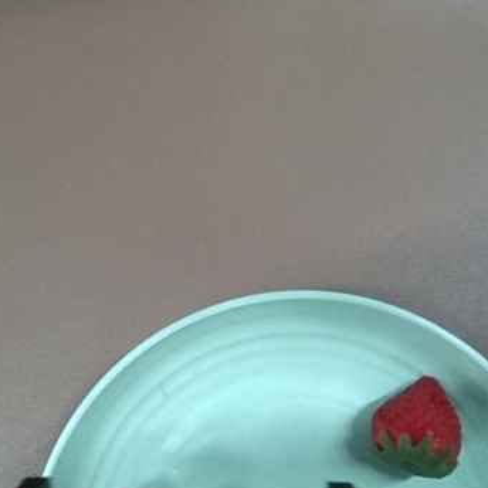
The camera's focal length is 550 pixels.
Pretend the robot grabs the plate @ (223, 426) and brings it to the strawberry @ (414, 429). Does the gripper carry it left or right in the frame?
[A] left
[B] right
B
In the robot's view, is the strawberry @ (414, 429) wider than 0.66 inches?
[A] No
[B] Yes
B
